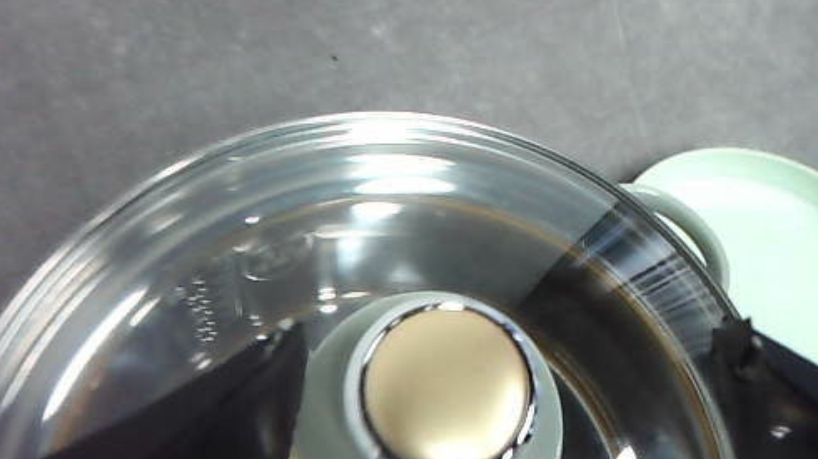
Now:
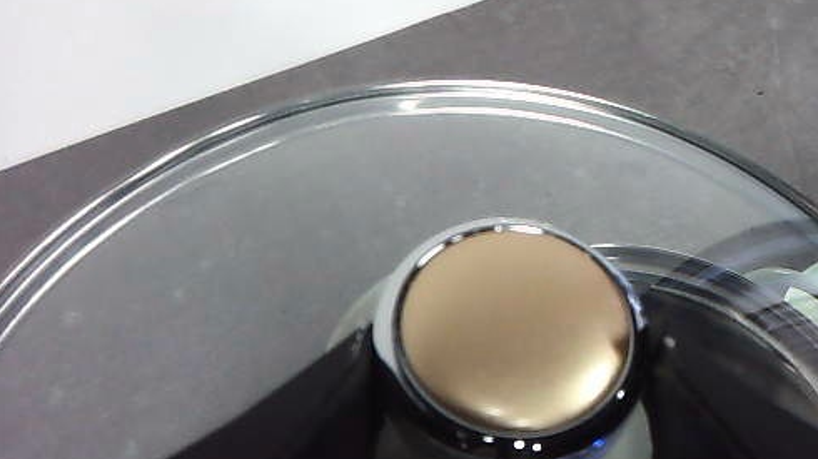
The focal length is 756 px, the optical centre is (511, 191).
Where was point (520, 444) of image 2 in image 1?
moved
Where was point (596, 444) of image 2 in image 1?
moved
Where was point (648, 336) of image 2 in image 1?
on the gripper
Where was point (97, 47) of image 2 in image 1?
out of view
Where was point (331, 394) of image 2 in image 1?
on the gripper
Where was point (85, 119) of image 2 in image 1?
out of view
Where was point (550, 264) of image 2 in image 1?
moved
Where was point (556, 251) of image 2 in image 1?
moved
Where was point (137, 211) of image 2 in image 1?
out of view
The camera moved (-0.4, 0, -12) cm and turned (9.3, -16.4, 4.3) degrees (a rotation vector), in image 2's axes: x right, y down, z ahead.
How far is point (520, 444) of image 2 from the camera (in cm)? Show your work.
In image 1: it moved, so can't triangulate
Depth ~ 10.9 cm
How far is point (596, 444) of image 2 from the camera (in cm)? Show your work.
In image 1: it moved, so can't triangulate
Depth ~ 11.2 cm
